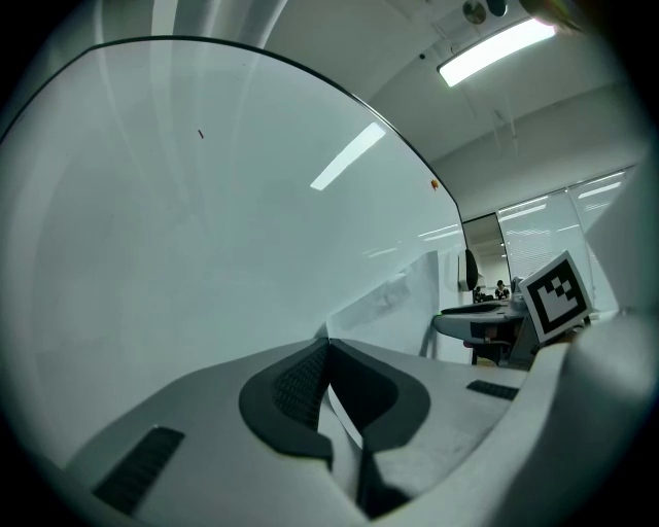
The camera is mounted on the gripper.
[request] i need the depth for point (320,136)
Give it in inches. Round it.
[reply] 6 inches
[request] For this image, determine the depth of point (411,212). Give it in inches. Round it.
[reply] 9 inches
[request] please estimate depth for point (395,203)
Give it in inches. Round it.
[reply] 8 inches
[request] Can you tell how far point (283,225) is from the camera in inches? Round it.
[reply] 4 inches
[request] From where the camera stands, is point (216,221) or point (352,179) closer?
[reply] point (216,221)
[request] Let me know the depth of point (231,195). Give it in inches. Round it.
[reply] 3 inches
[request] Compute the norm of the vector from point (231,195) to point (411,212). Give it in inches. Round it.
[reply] 9 inches
